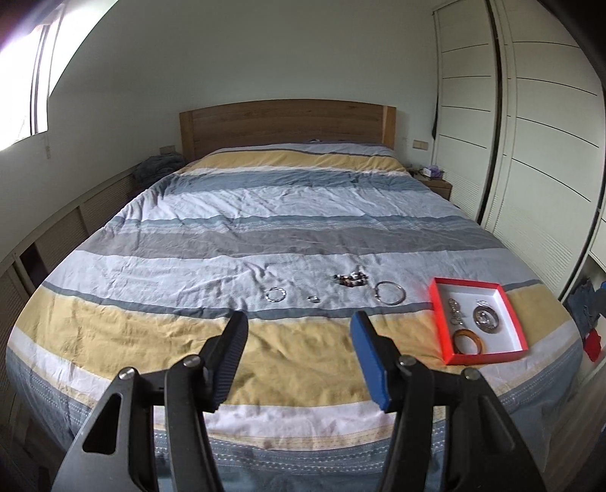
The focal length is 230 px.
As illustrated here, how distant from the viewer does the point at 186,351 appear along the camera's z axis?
34.2 cm

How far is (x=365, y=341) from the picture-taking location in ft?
0.306

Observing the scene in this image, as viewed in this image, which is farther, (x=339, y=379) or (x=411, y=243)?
(x=411, y=243)

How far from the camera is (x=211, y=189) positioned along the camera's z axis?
108.3 centimetres

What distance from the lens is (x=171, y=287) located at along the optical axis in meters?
0.470

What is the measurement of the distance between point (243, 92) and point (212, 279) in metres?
1.774

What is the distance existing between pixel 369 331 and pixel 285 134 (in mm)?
1934

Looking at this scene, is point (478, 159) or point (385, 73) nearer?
point (478, 159)

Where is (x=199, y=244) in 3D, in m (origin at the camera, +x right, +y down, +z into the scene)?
(-0.293, -0.031, 0.634)

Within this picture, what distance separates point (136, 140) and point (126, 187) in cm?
46.4

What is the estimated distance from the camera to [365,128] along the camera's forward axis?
171.9 cm

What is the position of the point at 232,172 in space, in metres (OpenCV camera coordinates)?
(-0.415, -0.507, 1.325)

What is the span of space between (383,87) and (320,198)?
4.969 ft

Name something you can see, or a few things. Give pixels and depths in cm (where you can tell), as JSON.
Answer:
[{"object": "amber bangle", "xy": [468, 341]}, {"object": "red box", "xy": [439, 319], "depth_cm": 37.7}, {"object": "bed", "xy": [265, 212], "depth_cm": 82.2}, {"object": "dark bead bracelet", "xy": [350, 279]}, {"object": "silver bangle", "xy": [391, 292]}, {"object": "wooden headboard", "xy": [288, 125], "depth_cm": 169.4}]

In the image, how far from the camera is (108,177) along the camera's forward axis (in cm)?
125.6

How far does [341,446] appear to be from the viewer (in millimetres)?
217

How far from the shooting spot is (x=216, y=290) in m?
0.468

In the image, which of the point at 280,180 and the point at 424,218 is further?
the point at 280,180
